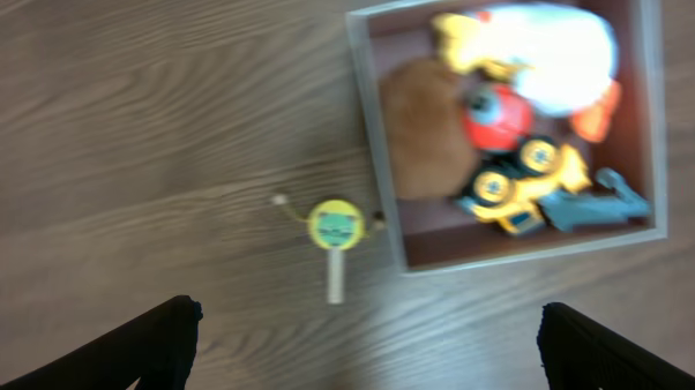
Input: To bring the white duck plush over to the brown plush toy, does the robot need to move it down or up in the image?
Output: down
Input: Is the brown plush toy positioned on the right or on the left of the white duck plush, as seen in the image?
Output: left
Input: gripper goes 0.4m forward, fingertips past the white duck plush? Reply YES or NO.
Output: YES
